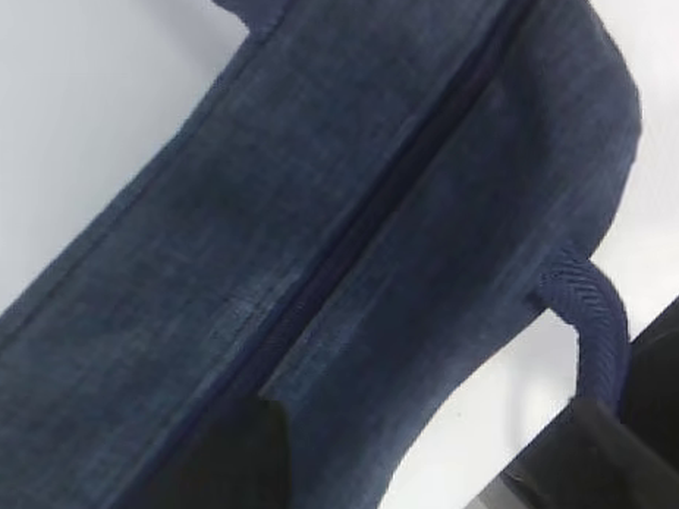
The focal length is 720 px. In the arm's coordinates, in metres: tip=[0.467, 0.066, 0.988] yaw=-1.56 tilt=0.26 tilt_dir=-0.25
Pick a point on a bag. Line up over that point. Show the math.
Bag: at (201, 470)
Going straight down, the gripper lands at: (384, 268)
Error right in the picture ≈ -0.031 m
Error up in the picture ≈ 0.007 m, ignoring height (the point only appears below the landing spot because of the viewpoint)
Picture right, in the arm's axes = (cos(yaw), sin(yaw)) = (cos(-1.56), sin(-1.56)) = (0.011, -1.000)
Picture up, in the arm's axes = (-sin(yaw), cos(yaw)) = (1.000, 0.011)
Move = error right × picture right + error up × picture up = -0.031 × (0.011, -1.000) + 0.007 × (1.000, 0.011) = (0.007, 0.031) m
Target = tip + move = (0.467, 0.066) + (0.007, 0.031) = (0.474, 0.097) m
Length of the move = √(0.007² + 0.031²) = 0.032 m
Lined up already (within 0.02 m)? 0.032 ≥ 0.02, so no
